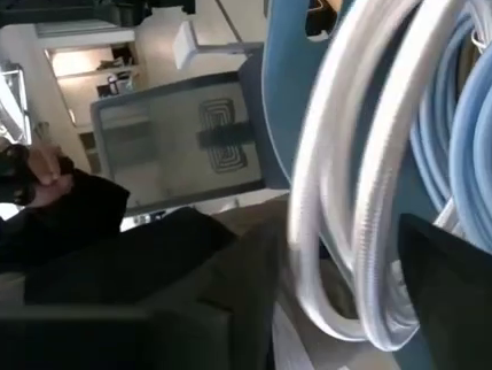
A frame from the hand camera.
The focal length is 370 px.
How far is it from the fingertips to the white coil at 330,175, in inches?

approximately 0.7 inches

